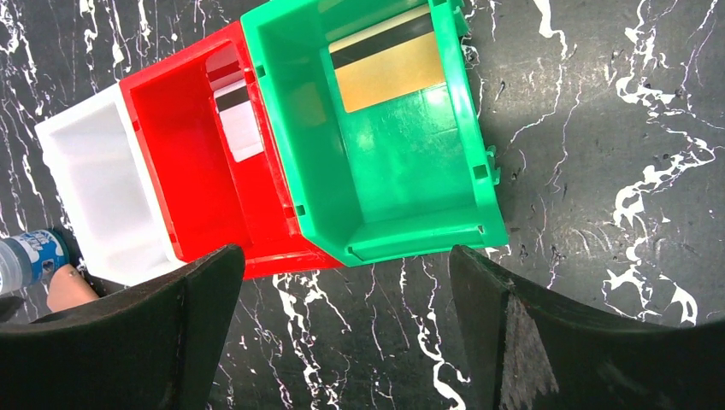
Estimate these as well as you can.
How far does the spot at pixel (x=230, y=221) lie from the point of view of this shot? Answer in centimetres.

33.7 centimetres, roughly.

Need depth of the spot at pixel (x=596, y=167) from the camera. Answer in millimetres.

That's 240 millimetres.

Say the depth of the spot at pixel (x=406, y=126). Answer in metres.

0.278 metres, roughly.

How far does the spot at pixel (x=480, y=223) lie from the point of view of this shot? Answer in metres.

Depth: 0.230 metres.

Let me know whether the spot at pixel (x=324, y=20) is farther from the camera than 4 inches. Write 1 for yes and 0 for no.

1

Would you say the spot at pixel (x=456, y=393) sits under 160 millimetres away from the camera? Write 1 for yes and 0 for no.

0

